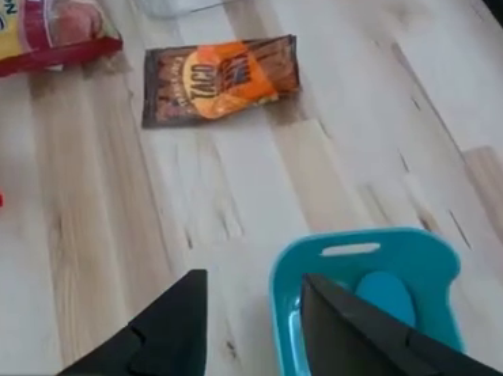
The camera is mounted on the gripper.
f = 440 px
**If this image were displayed normally, would the part of the teal container at (403, 253) show up on the left or right half?**
right

**If the photo were rotated a quarter turn counterclockwise, would the teal container at (403, 253) end up nearer the bottom or top?**
top

